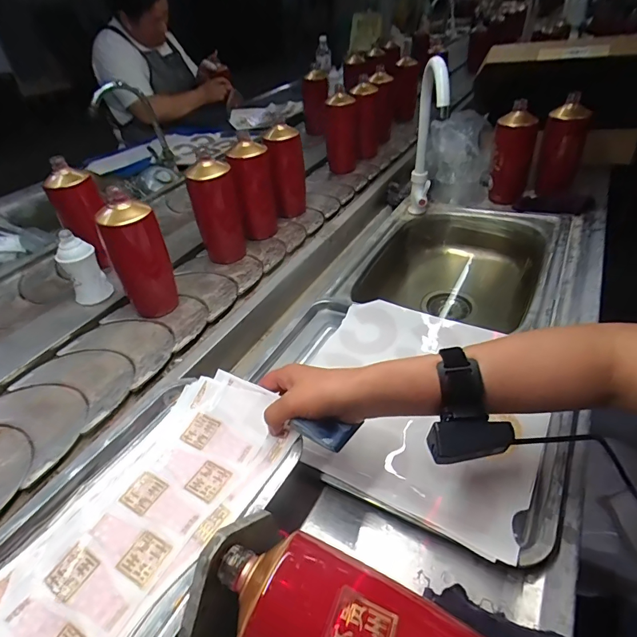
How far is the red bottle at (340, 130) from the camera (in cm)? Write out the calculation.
Opposite edges: (340, 86), (340, 174)
Actual size ≈ 22.2 cm
Size in pixels = 174 - 86 = 88 px
Focal length ≈ 420 px
Depth = focal length * actual size / size in pixels = 420 * 22.2 / 88 = 106.0 cm
